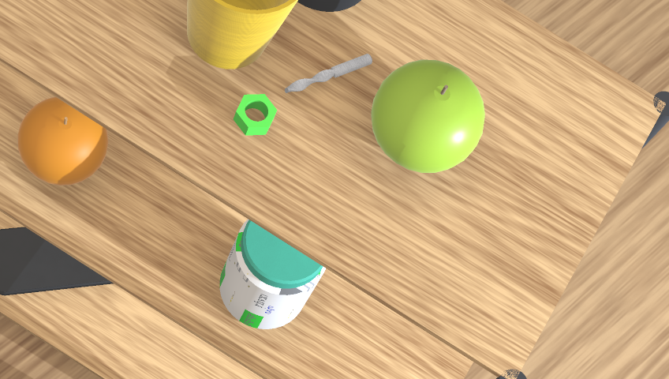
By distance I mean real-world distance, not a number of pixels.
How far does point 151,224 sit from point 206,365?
29.0 cm

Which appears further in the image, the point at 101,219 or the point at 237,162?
the point at 101,219

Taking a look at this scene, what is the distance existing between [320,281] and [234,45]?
1.141 feet

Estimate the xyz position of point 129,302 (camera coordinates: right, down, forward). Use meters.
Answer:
(-0.212, 0.117, 1.601)

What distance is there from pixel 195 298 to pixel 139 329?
11.02 inches

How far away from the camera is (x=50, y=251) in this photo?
159.6cm

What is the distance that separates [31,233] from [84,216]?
0.281 metres

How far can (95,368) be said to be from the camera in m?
1.567

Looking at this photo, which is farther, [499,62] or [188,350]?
[188,350]

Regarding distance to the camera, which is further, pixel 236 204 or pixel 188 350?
pixel 188 350

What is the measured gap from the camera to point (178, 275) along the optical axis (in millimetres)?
1334

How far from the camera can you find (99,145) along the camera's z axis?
1304 mm

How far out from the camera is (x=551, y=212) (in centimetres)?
112.4

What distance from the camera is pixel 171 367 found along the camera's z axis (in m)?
1.584

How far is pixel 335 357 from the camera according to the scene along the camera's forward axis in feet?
4.382

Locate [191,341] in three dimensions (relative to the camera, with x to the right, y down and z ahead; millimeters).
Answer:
(-148, 157, 1599)

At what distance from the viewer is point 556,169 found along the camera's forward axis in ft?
3.735
